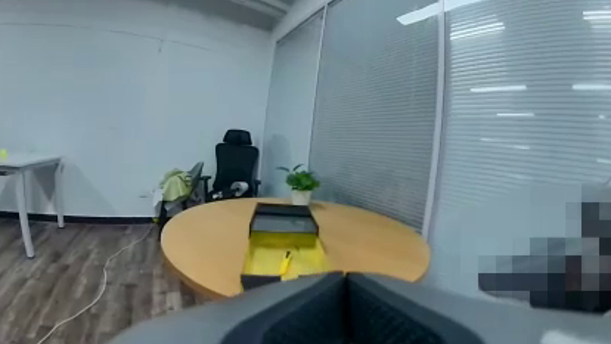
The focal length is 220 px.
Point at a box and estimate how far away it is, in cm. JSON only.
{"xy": [285, 250], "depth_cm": 59.5}
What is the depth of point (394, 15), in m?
1.21
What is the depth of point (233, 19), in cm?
245.3
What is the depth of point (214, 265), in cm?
47.7
